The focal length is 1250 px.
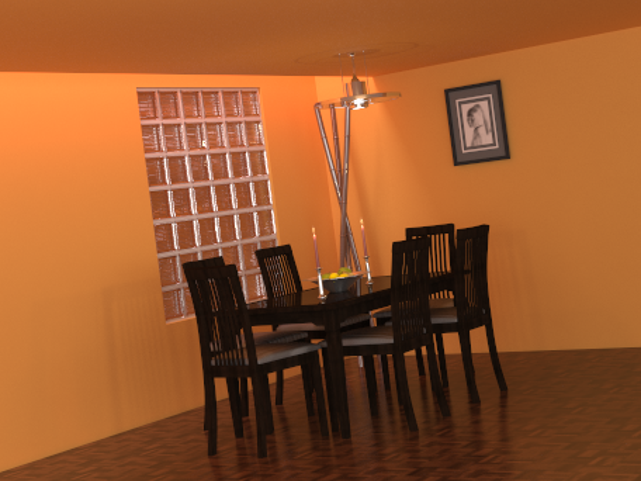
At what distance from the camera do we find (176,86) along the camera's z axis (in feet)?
22.1

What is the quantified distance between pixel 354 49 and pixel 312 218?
186 centimetres

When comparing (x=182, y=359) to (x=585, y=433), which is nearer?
(x=585, y=433)

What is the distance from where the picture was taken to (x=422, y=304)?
5.52 metres

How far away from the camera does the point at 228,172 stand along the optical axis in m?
7.06

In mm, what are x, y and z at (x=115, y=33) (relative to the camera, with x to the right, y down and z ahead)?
(-745, -755, 4498)

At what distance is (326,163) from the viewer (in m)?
7.85

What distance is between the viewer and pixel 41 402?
5.76 m

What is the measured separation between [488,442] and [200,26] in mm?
1947

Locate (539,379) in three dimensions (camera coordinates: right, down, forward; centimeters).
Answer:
(108, 68, 621)

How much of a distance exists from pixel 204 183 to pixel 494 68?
179 cm

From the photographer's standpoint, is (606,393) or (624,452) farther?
(606,393)

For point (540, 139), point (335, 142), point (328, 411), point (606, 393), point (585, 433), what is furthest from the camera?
point (335, 142)

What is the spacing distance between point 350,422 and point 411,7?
6.34 feet

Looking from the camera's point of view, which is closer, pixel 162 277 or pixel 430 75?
pixel 162 277

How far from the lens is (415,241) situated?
535cm

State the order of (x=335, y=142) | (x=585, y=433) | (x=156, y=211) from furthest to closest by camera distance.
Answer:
(x=335, y=142) → (x=156, y=211) → (x=585, y=433)

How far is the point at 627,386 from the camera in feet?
18.8

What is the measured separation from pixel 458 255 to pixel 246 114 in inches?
78.8

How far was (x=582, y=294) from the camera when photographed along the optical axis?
6.98 meters

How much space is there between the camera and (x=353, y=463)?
4819 millimetres

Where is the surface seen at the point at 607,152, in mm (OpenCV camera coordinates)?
(1567, -480, 6814)

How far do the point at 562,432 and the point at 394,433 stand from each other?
74 centimetres
